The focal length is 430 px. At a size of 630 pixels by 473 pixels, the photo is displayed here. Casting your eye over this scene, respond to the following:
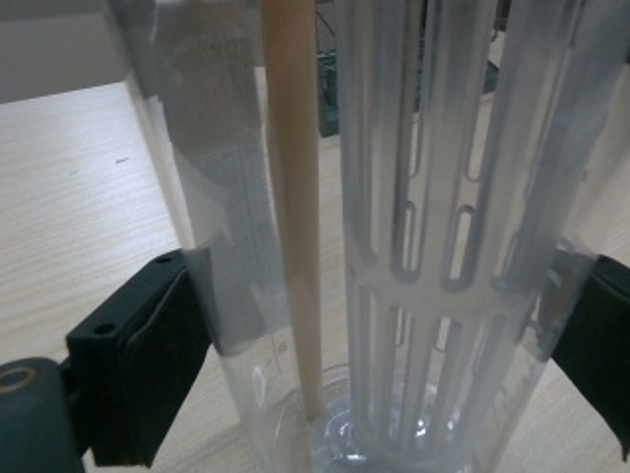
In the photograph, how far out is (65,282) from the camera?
219mm

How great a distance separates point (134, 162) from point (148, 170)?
0.061ft

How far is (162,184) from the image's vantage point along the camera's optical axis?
0.295m

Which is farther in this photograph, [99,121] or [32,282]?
[99,121]

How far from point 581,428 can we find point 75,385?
154mm

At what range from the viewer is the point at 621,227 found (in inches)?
9.10

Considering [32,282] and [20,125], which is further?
[20,125]

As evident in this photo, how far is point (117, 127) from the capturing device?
1.248 feet

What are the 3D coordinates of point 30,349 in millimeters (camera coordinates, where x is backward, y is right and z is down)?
(-185, -118, 47)

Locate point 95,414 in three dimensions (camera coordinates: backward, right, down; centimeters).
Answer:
(-6.8, -3.4, 2.8)

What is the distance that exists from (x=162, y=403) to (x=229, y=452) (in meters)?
0.078

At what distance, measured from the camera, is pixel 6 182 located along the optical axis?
1.007 feet

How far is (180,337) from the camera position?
0.082 metres

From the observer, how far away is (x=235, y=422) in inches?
6.02

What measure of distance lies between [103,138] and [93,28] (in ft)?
4.347

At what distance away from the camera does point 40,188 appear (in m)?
0.298

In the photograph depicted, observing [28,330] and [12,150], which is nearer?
[28,330]

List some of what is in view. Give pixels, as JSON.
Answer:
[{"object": "cup", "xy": [388, 237]}, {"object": "white slotted insert", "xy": [428, 245]}, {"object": "tan stick", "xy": [294, 198]}]
